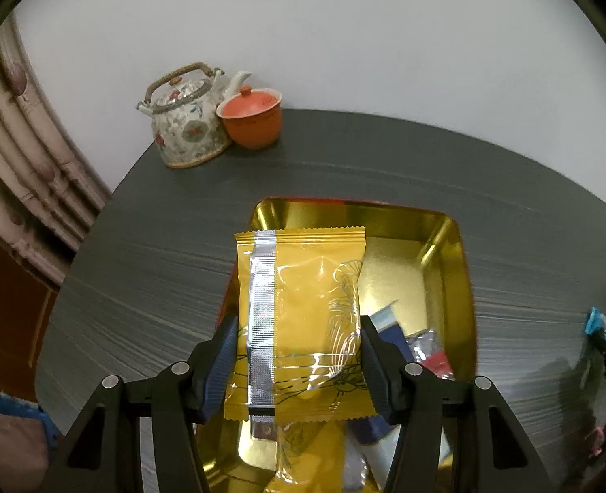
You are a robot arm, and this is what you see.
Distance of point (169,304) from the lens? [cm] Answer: Estimated at 21.7 cm.
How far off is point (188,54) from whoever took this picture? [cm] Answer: Depth: 31.3 cm.
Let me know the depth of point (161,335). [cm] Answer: Somewhere near 19.9 cm.
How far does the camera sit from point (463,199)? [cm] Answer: Looks like 26.1 cm.
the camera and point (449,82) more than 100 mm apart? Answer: Yes.
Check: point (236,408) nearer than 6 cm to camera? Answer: No.
